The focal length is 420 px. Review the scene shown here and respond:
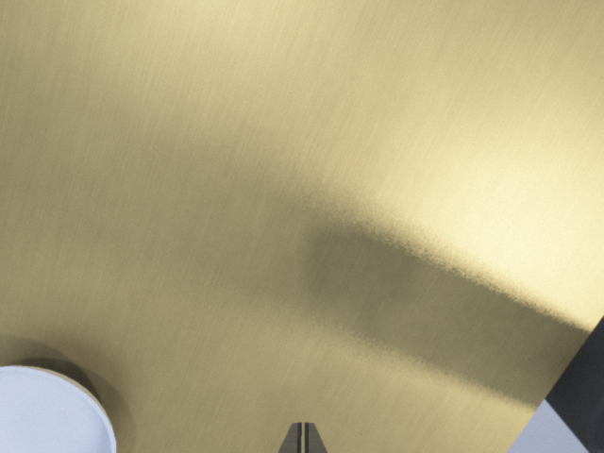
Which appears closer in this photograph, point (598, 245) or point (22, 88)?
point (22, 88)

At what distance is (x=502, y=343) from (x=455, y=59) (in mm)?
172

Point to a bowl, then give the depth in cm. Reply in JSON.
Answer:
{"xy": [50, 414], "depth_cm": 26.7}

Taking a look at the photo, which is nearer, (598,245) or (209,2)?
(209,2)

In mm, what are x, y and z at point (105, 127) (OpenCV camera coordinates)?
(-104, -52, 219)

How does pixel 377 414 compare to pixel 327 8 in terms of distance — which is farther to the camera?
pixel 377 414

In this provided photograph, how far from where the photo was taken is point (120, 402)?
10.62 inches

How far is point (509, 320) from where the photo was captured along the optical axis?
0.841 feet

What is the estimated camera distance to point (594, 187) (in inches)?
9.15

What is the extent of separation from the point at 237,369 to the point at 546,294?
0.196 metres

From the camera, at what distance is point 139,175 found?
22.7cm

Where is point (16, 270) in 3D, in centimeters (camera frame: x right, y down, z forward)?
(-16.6, 2.6, 24.2)

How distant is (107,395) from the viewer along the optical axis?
26.8 centimetres

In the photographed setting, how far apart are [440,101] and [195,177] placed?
0.448ft

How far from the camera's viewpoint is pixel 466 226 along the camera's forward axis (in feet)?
0.781

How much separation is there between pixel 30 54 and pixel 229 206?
0.124 metres

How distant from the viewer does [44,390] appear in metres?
0.261

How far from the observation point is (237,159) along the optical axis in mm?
225
